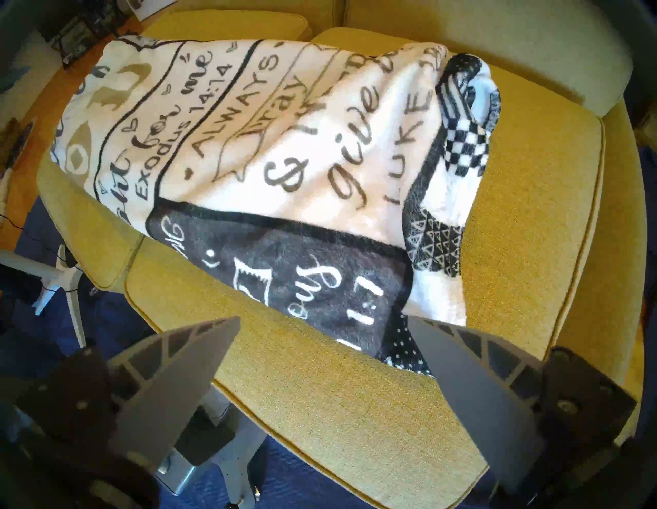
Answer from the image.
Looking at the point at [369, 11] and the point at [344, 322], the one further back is the point at [369, 11].
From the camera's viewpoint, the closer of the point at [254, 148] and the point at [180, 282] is the point at [254, 148].
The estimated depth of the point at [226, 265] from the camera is 0.263 m.
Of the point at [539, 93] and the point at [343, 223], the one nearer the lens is the point at [343, 223].
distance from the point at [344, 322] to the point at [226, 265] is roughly 0.136 m
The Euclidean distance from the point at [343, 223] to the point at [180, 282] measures 0.245 m.
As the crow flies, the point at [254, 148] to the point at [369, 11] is 0.505 m.
